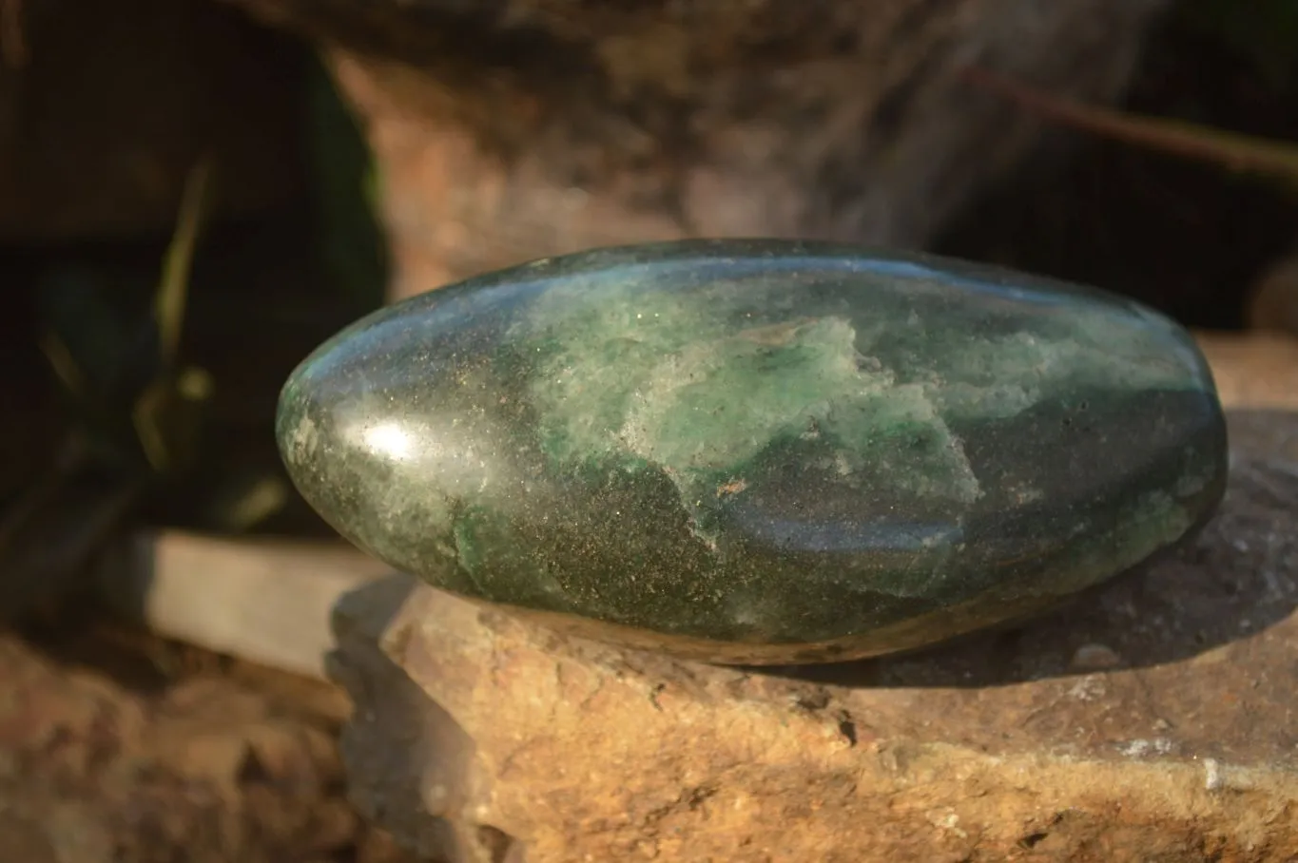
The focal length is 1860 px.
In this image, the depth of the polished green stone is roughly twenty-three centimetres.
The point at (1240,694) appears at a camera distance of twenty-five centimetres.
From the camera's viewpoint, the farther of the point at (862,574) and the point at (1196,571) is the point at (1196,571).
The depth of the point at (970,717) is twenty-five centimetres.
